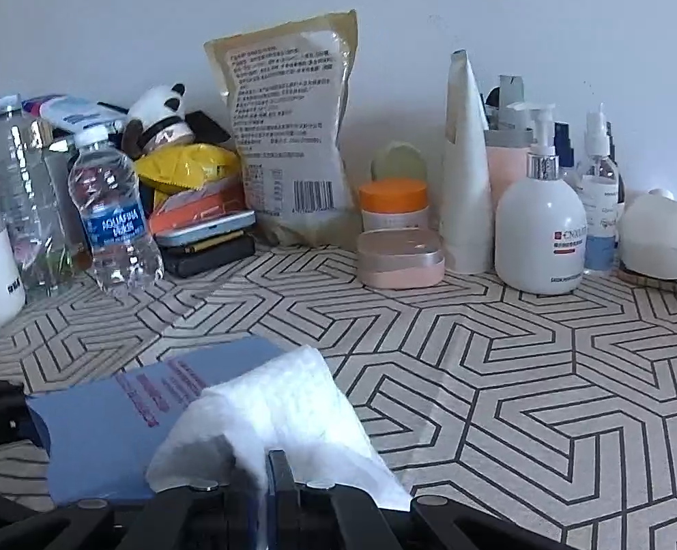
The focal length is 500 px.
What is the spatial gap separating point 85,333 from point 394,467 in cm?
28.4

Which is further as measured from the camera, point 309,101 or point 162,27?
point 162,27

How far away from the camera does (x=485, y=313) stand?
1.164 feet

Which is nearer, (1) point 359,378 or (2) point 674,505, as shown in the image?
(2) point 674,505

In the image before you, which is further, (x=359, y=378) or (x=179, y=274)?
(x=179, y=274)

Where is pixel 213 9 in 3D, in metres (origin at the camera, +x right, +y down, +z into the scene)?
(-0.143, -0.347, 0.578)

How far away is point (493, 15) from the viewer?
0.469 meters

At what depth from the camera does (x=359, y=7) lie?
1.702 ft

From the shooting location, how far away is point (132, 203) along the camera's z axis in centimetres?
42.8

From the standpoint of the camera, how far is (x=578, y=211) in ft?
1.175

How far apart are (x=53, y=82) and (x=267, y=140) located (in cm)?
49.2

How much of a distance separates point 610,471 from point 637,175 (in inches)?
14.73

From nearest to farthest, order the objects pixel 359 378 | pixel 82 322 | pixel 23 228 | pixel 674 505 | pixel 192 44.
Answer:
pixel 674 505 → pixel 359 378 → pixel 82 322 → pixel 23 228 → pixel 192 44

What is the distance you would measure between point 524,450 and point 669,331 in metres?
0.180

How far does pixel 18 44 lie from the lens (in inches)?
27.92

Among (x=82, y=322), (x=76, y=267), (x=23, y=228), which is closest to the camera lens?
(x=82, y=322)

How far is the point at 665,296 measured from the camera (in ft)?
1.187

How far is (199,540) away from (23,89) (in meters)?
0.926

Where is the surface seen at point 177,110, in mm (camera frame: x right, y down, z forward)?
(-186, -205, 575)

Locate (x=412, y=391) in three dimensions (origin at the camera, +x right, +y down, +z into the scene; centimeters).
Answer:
(4.2, 6.3, 27.6)

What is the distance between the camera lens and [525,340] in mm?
318

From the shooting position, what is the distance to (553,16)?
44.4 centimetres

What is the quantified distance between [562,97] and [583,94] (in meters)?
0.024
